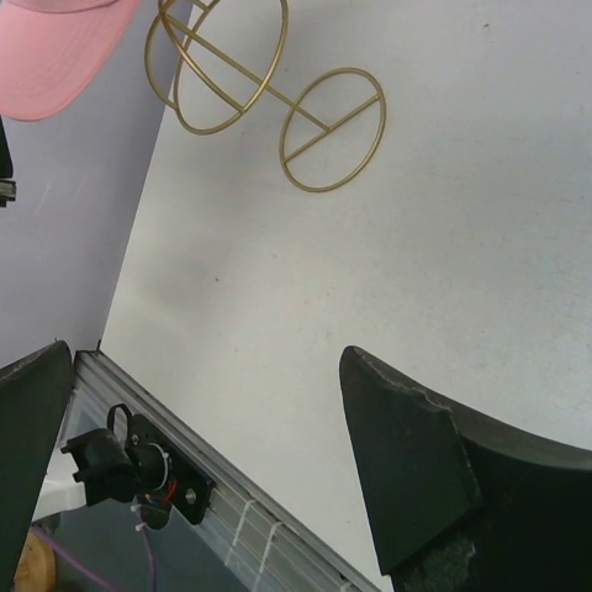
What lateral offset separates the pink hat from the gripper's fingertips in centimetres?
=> left: 13
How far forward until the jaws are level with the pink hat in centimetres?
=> 29
